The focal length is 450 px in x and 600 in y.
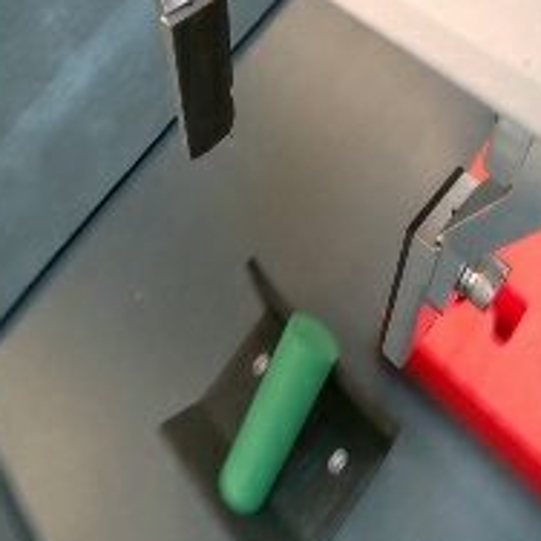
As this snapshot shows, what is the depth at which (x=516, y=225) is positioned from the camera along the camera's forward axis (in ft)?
0.31

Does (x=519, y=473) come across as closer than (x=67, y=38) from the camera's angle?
Yes

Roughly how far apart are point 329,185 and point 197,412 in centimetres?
17.5

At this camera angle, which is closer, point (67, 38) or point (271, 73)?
point (67, 38)

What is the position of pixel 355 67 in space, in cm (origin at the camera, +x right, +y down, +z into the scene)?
(7.6, -13.6, 40.8)

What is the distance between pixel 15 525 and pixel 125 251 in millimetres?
183

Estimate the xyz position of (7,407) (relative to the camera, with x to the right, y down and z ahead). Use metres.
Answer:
(-0.219, 0.086, 0.368)

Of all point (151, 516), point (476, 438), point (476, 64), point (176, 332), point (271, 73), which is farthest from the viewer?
point (271, 73)

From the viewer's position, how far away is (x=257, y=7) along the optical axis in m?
0.44

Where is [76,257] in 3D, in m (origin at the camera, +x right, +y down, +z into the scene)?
(-0.172, -0.008, 0.400)

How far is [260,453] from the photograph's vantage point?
0.27 metres

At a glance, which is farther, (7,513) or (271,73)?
(271,73)

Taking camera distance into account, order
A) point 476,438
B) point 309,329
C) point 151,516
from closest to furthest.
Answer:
point 309,329, point 476,438, point 151,516

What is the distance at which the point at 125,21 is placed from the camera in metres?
0.40

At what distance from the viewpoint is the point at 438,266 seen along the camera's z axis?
0.366ft

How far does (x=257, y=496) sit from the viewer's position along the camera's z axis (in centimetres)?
28.0

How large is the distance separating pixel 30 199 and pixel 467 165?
0.36 metres

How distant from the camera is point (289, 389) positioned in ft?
0.83

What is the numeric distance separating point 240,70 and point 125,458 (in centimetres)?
27.8

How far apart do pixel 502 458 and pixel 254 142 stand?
270 mm

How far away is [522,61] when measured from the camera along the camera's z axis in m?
0.07

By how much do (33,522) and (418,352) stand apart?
30.1 centimetres

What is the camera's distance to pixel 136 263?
1.271 ft
